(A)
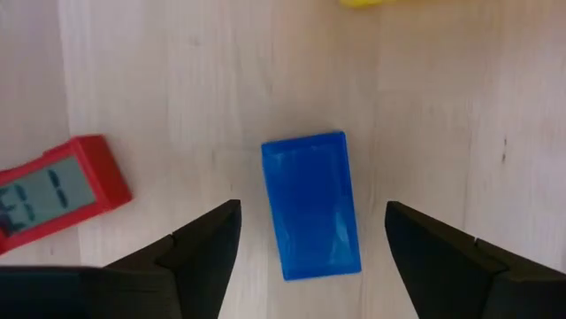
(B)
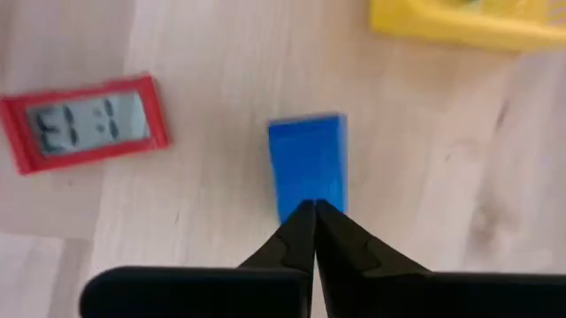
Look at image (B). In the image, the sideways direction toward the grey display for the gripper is left.
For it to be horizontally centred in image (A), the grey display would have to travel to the right.
